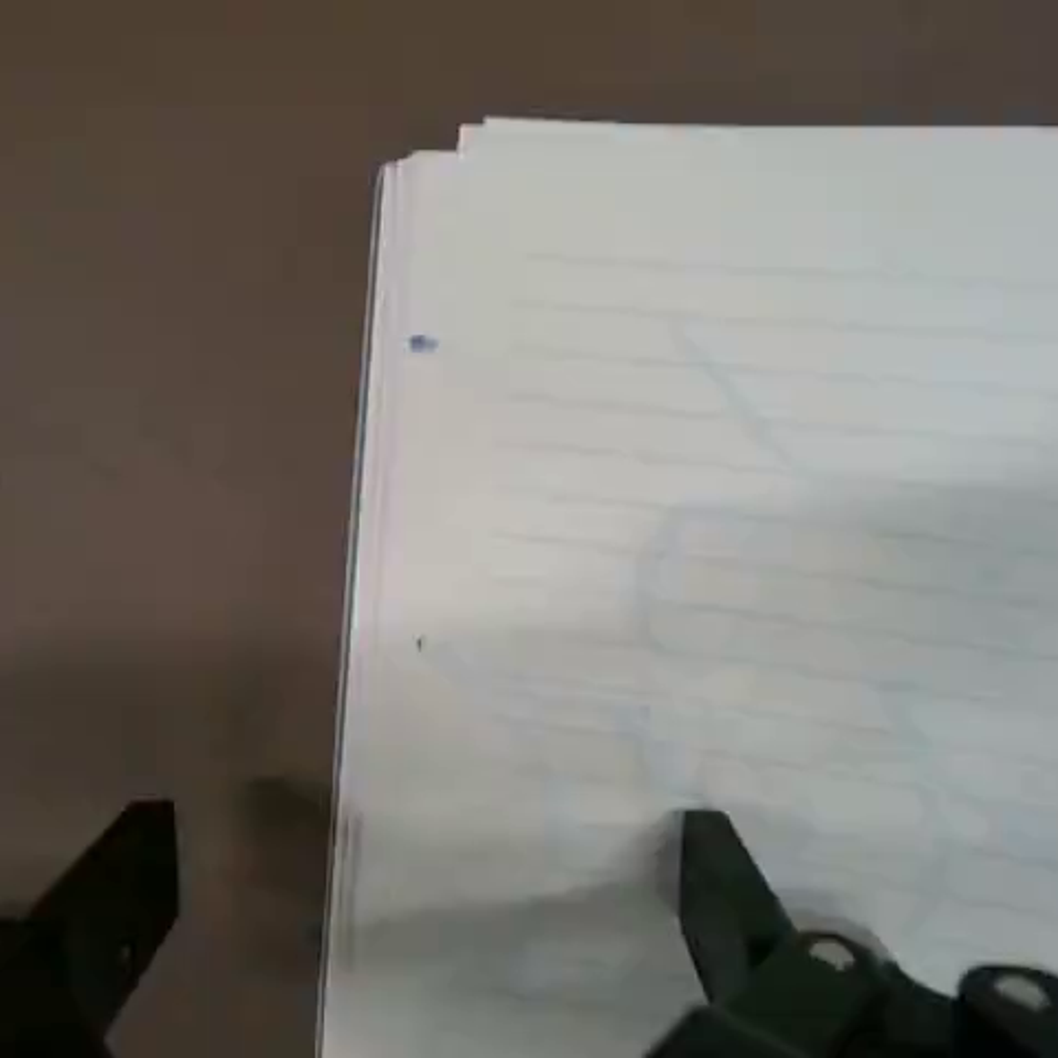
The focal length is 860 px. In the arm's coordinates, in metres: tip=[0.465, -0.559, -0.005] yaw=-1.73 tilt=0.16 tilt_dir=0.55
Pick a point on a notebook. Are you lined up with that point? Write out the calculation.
Notebook: pixel (765, 512)
Spot straight below the gripper: (432, 818)
Error right in the image ≈ 0.058 m
Error up in the image ≈ 0.056 m
Image right, in the arm's axes = (cos(yaw), sin(yaw)) = (cos(-1.73), sin(-1.73)) = (-0.159, -0.987)
Image up, in the arm's axes = (-sin(yaw), cos(yaw)) = (0.987, -0.159)
Move = error right * image right + error up * image up = 0.058 * (-0.159, -0.987) + 0.056 * (0.987, -0.159) = (0.046, -0.066) m
New position = tip + move = (0.465, -0.559) + (0.046, -0.066) = (0.511, -0.625) m
Length of the move = sqrt(0.046^2 + (-0.066)^2) = 0.080 m
Lined up (within 0.02 m)? 0.080 >= 0.02, so no
